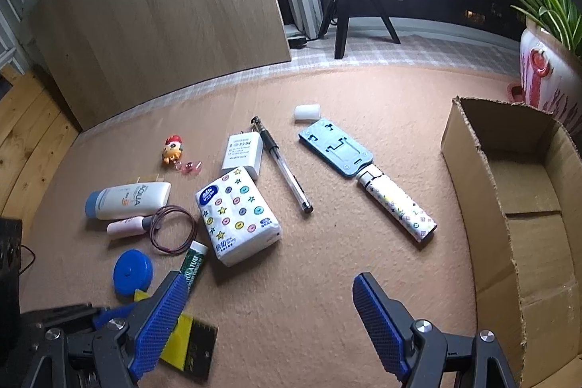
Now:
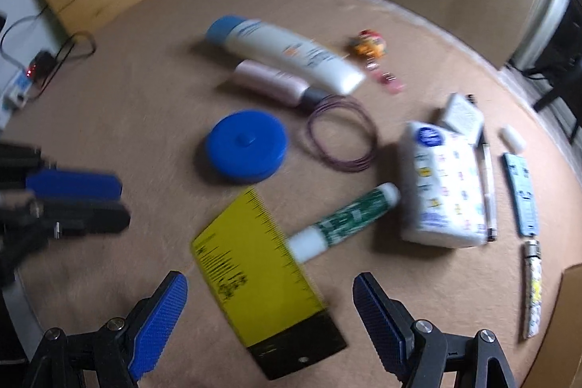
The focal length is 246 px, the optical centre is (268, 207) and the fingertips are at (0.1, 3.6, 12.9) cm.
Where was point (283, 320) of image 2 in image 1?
[185, 341]
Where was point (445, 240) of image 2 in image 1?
[250, 248]
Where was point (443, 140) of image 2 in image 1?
[217, 188]
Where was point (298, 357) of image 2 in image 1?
[204, 354]
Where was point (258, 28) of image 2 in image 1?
[106, 196]
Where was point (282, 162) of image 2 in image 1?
[152, 270]
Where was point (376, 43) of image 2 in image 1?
[172, 148]
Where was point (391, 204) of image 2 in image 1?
[203, 253]
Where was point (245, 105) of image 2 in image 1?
[122, 250]
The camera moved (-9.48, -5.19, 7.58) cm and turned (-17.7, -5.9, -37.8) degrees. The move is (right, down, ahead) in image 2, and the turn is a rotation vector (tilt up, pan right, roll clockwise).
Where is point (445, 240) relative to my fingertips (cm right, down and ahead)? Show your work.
Same point in image 1: (250, 248)
Lens distortion: too large to triangulate
Estimated depth: about 11.1 cm
Right of the camera: about 9.9 cm
Down from the camera: about 1.9 cm
From the fingertips = (right, down, depth) - fingertips = (9.9, 1.9, 11.1) - (0.1, 3.6, 12.9) = (9.8, -1.7, -1.8) cm
Between the fingers? no
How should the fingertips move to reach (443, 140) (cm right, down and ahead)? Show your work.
Same point in image 1: (217, 188)
Lens distortion: too large to triangulate
Estimated depth: about 12.2 cm
Right of the camera: about 11.0 cm
Down from the camera: about -4.2 cm
From the fingertips = (right, down, depth) - fingertips = (11.0, -4.2, 12.2) - (0.1, 3.6, 12.9) = (10.9, -7.8, -0.7) cm
Between the fingers? no
